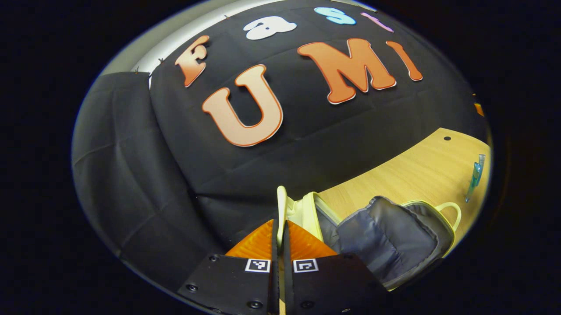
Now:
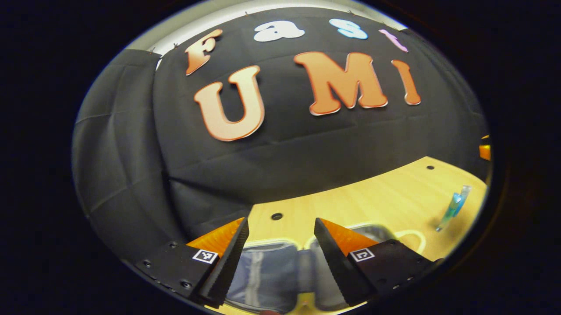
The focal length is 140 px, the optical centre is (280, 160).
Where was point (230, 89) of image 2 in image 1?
[239, 92]
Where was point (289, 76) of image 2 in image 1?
[298, 70]
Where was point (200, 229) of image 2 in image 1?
[237, 238]
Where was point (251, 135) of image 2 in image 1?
[274, 136]
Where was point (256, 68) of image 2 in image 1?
[261, 67]
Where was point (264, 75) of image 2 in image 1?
[271, 73]
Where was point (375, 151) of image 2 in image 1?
[394, 131]
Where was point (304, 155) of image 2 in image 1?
[331, 146]
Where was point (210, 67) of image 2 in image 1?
[209, 74]
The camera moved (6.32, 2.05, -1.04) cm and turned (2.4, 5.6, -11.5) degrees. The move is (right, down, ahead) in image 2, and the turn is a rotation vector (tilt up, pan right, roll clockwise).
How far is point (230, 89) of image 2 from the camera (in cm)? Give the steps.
Match in image 1: (239, 92)
Lens distortion: too large to triangulate
Depth by eye ≈ 49.8 cm
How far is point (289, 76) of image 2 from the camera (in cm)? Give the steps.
Match in image 1: (298, 70)
Lens distortion: too large to triangulate
Depth by eye ≈ 46.1 cm
